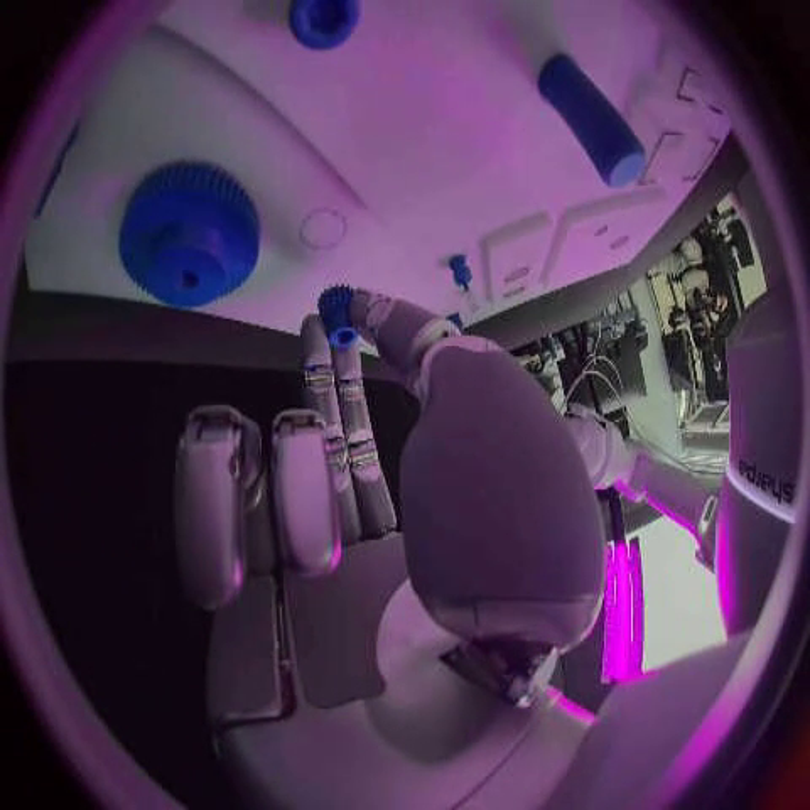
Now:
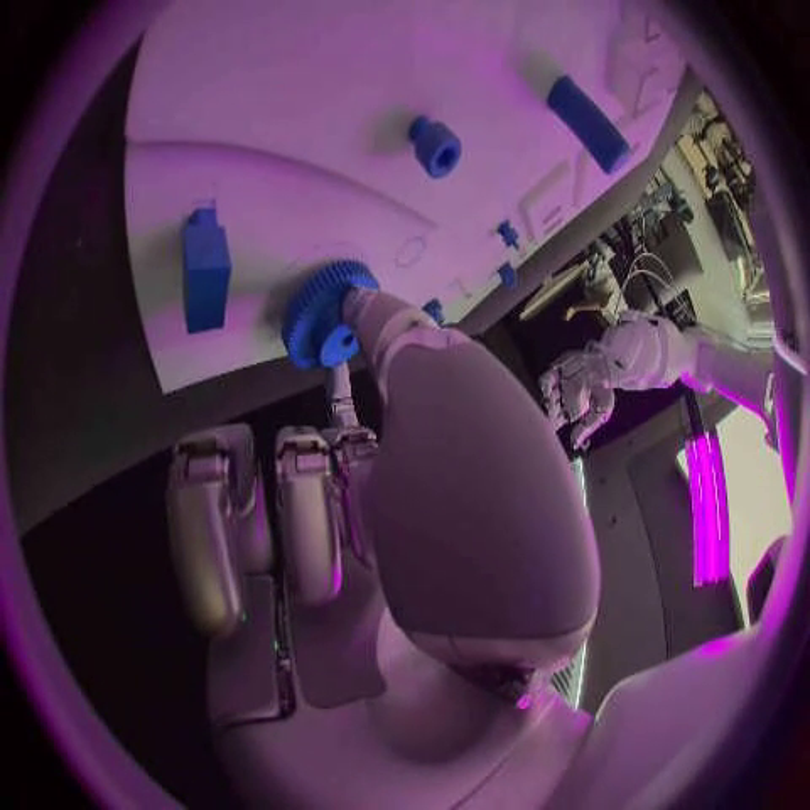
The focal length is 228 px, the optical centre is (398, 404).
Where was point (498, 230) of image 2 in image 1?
[450, 262]
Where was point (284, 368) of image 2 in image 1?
[171, 324]
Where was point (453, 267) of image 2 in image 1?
[388, 285]
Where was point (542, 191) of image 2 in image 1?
[511, 238]
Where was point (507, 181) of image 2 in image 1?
[471, 197]
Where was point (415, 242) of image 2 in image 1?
[339, 221]
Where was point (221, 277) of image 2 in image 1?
moved
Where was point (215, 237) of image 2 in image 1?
moved
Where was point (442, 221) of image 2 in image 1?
[372, 200]
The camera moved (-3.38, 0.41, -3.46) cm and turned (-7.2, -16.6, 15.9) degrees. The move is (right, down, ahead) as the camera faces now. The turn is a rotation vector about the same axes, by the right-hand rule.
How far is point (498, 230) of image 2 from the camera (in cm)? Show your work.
Same point in image 1: (450, 262)
Lens distortion: too large to triangulate
Depth by eye ≈ 16.8 cm
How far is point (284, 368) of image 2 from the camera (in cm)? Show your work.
Same point in image 1: (171, 324)
Lens distortion: too large to triangulate
Depth by eye ≈ 18.4 cm
